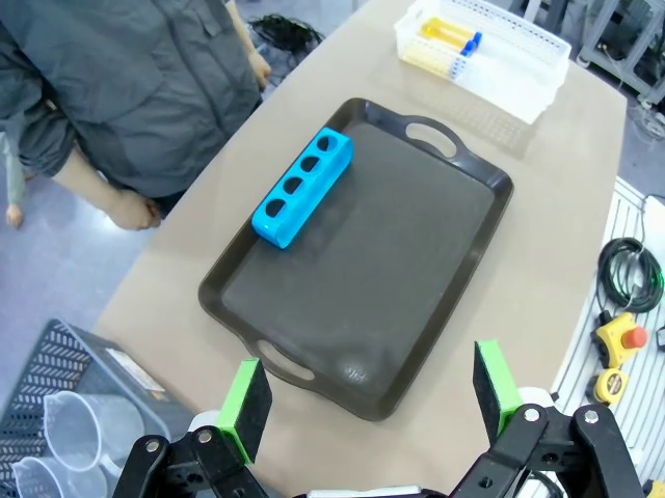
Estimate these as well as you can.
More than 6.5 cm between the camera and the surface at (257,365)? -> Yep.
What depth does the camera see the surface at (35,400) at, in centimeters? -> Maybe 37.0 cm.
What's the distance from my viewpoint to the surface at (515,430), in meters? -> 0.082 m from the camera.
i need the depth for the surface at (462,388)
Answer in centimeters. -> Somewhere near 44.1 cm.
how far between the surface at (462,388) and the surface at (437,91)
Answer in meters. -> About 0.475 m.
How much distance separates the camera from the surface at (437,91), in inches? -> Looks like 23.3 in.
